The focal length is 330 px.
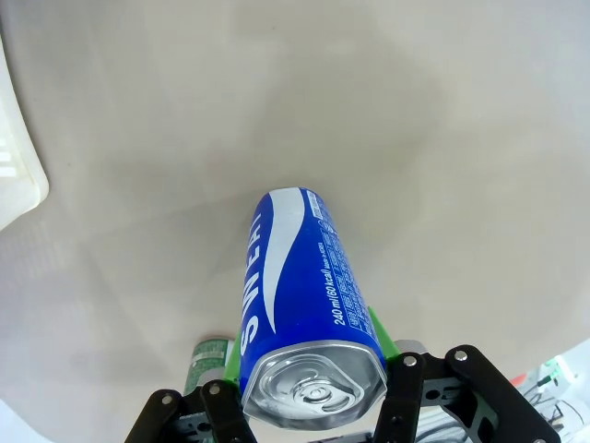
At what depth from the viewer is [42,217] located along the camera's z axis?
188 millimetres

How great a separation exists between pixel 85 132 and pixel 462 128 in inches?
9.36

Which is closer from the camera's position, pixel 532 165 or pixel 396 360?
pixel 396 360

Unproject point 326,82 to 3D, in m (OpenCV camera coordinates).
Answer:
(0.020, -0.082, 0.175)

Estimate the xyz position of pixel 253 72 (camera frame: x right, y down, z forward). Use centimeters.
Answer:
(-2.0, -8.6, 16.9)

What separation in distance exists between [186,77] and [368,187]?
12.7cm

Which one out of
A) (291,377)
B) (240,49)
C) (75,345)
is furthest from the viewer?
(75,345)

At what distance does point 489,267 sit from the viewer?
0.25m

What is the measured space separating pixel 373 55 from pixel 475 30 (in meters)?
0.08

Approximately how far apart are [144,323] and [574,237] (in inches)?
15.83

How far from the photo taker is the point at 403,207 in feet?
0.70

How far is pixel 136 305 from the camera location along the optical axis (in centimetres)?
22.7

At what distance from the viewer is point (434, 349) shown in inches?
11.13

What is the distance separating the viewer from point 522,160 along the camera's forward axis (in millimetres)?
207

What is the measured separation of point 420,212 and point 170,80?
17.9cm

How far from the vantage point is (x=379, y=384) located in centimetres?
10.2

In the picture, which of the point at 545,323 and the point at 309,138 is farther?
the point at 545,323

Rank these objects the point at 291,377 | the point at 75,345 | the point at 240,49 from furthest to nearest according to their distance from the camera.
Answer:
the point at 75,345
the point at 240,49
the point at 291,377

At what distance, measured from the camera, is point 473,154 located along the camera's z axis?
201 millimetres

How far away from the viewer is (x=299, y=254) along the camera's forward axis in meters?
0.13

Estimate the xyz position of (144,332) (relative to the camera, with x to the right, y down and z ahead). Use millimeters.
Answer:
(-115, 82, 239)

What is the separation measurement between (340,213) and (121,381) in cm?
24.9
